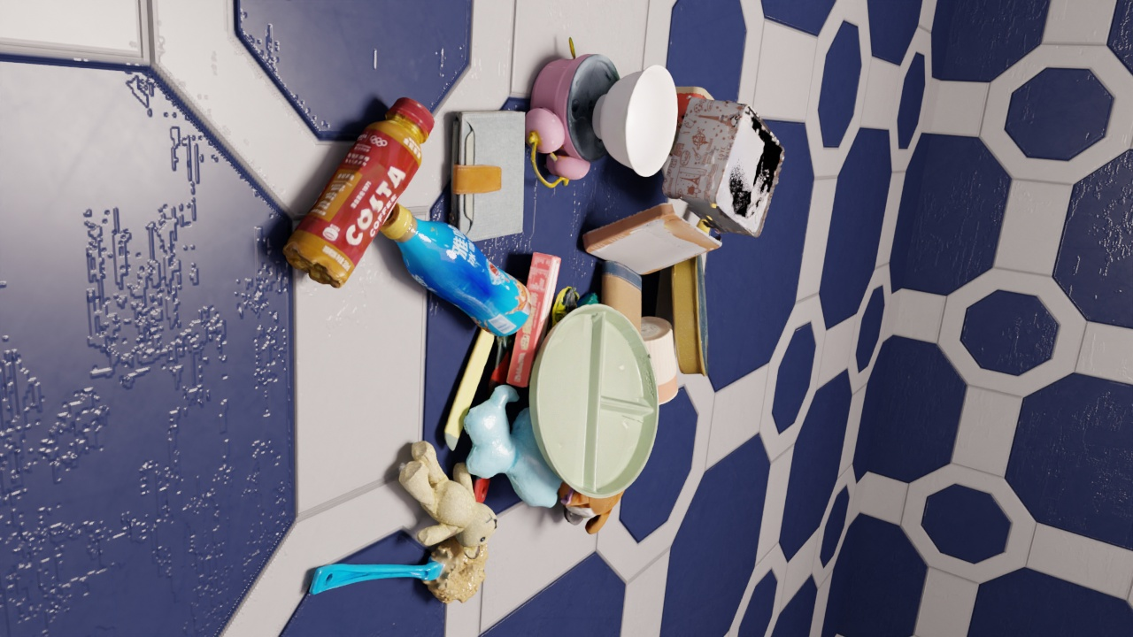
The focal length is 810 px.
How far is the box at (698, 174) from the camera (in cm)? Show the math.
Edges: (750, 106), (626, 267)
Real size across the line of sight ≈ 26.4 cm
Size in the image = sqrt((750 - 626)^2 + (267 - 106)^2) = 203 px
Distance from the camera = focal length * real size / size in the image = 810 * 26.4 / 203 = 105.3 cm
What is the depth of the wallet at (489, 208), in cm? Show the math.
Edges: (489, 111), (487, 239)
Real size across the line of sight ≈ 13.3 cm
Size in the image = sqrt((489 - 487)^2 + (239 - 111)^2) = 128 px
Distance from the camera = focal length * real size / size in the image = 810 * 13.3 / 128 = 84.2 cm
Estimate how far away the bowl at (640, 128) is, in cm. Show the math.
Edges: (648, 67), (647, 177)
Real size across the line of sight ≈ 12.2 cm
Size in the image = sqrt((648 - 647)^2 + (177 - 67)^2) = 110 px
Distance from the camera = focal length * real size / size in the image = 810 * 12.2 / 110 = 89.8 cm
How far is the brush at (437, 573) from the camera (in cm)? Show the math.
Edges: (315, 569), (483, 579)
Real size across the line of sight ≈ 18.1 cm
Size in the image = sqrt((483 - 315)^2 + (579 - 569)^2) = 168 px
Distance from the camera = focal length * real size / size in the image = 810 * 18.1 / 168 = 87.3 cm
